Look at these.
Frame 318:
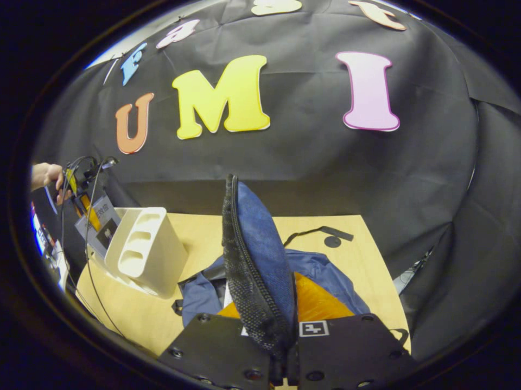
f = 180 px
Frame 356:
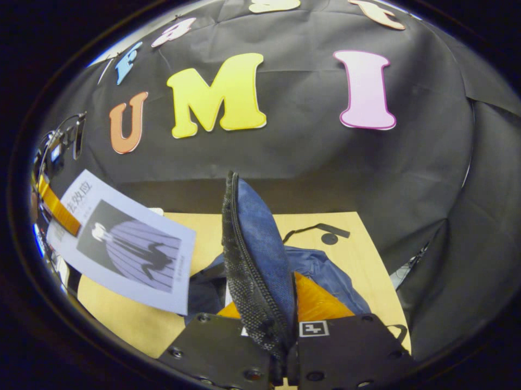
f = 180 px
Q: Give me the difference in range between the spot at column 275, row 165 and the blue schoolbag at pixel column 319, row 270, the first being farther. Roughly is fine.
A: approximately 21 centimetres
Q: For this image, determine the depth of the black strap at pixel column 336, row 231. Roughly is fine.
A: approximately 57 centimetres
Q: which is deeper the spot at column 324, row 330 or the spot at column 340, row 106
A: the spot at column 340, row 106
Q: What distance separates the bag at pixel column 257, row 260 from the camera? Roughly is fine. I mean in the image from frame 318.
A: approximately 8 centimetres
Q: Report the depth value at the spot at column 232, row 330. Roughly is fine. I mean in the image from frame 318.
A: approximately 5 centimetres
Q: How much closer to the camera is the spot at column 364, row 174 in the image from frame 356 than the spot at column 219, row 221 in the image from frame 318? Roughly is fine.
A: 17 centimetres
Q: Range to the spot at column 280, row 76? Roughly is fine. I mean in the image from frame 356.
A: approximately 42 centimetres
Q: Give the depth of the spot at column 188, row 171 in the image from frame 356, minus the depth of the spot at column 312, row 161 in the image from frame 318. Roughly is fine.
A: 10 centimetres
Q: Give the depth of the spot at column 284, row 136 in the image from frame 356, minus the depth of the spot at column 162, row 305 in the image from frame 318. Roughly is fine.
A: 18 centimetres
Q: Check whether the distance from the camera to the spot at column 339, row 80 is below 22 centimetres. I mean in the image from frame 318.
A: nope
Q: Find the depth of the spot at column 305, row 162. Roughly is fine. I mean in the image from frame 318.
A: approximately 55 centimetres
